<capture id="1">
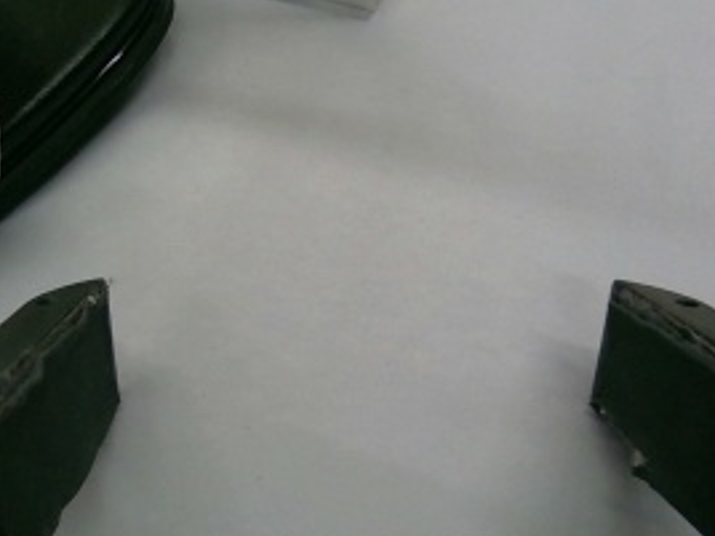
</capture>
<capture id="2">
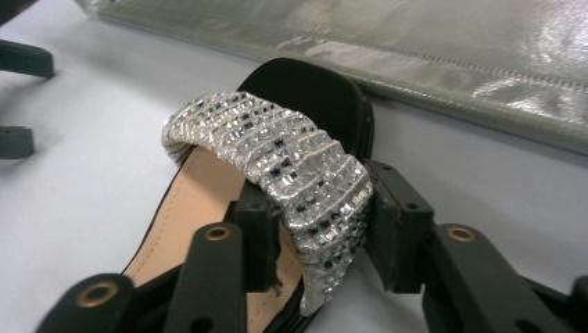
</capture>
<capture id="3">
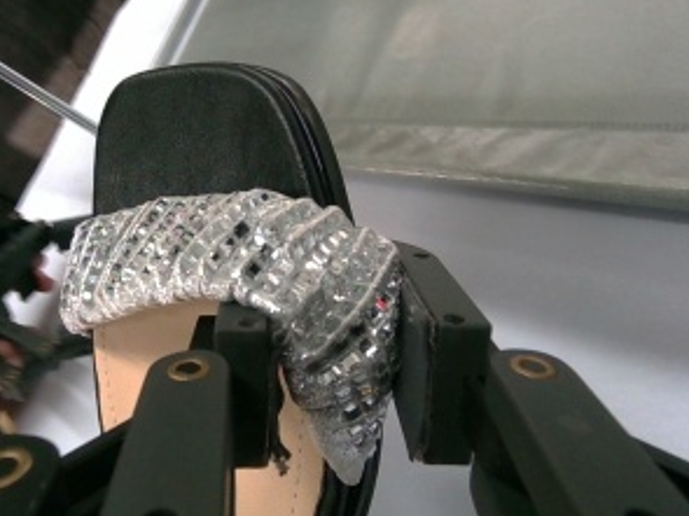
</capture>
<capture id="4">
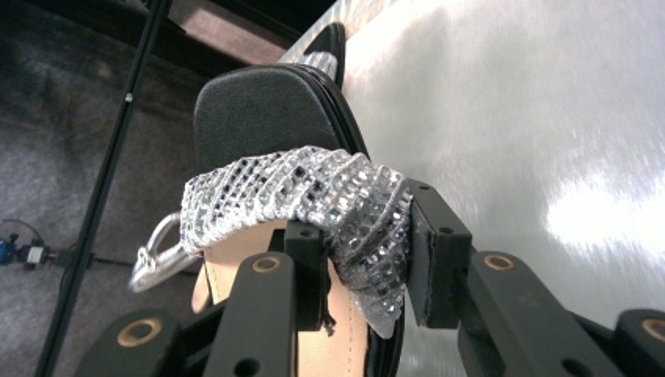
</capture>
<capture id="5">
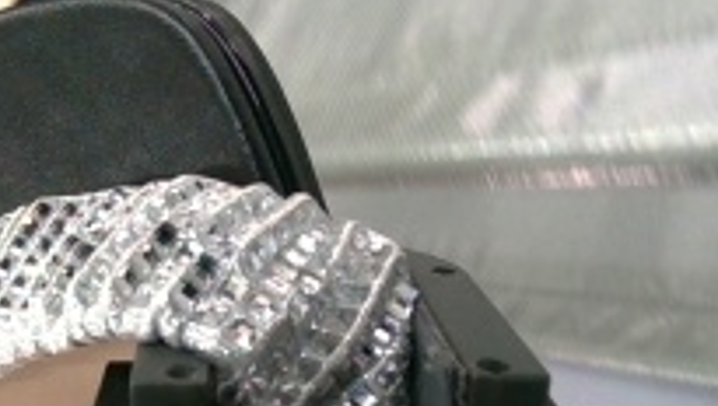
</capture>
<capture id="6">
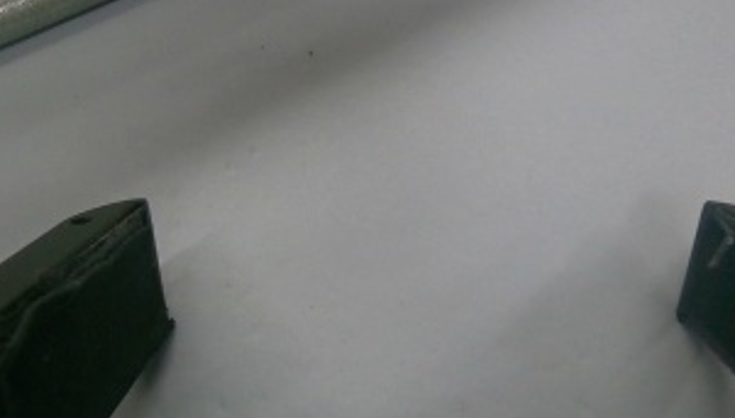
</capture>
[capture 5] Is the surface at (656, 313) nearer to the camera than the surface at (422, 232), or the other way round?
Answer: That would be the surface at (656, 313).
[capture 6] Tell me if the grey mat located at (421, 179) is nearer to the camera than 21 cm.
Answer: yes
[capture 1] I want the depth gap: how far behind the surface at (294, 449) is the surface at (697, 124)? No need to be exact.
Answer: Depth difference is 4 cm.
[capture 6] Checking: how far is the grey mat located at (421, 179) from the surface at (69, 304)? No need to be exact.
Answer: approx 7 cm
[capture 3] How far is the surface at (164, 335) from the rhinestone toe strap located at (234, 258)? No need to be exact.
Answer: Estimated: 4 cm.
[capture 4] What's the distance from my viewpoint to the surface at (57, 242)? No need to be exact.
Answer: Around 106 cm.
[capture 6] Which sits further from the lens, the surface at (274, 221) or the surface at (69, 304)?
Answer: The surface at (274, 221) lies farther out.
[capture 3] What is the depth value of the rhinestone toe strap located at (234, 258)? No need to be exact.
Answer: It's 9 cm away.
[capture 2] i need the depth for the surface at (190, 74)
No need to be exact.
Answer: Depth: 20 cm.
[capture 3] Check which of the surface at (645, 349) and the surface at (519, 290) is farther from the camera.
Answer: My answer is the surface at (519, 290).
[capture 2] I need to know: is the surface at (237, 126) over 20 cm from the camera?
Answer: no
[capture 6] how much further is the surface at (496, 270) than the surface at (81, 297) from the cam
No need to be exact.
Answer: 3 cm farther.
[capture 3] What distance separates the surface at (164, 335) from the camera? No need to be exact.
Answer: 11 cm or so.
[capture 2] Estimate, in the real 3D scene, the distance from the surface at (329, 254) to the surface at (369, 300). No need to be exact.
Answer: That's roughly 4 cm.
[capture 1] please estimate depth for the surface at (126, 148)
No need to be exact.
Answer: It's 13 cm away.
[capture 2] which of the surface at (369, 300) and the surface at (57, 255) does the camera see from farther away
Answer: The surface at (57, 255) is further.
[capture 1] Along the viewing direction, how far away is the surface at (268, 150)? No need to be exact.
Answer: Close to 13 cm.
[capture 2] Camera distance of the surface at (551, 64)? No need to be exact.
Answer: About 13 cm from the camera.
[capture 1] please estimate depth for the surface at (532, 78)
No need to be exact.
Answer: That's 14 cm.
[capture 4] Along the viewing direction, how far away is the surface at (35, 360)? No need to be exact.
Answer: About 102 cm.
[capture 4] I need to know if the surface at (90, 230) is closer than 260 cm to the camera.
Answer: yes
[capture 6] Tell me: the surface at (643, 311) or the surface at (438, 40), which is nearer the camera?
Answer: The surface at (643, 311) is in front.
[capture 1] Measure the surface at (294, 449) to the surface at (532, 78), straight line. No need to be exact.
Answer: It's about 10 cm.
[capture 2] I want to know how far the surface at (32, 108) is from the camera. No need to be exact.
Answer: The depth is 24 cm.
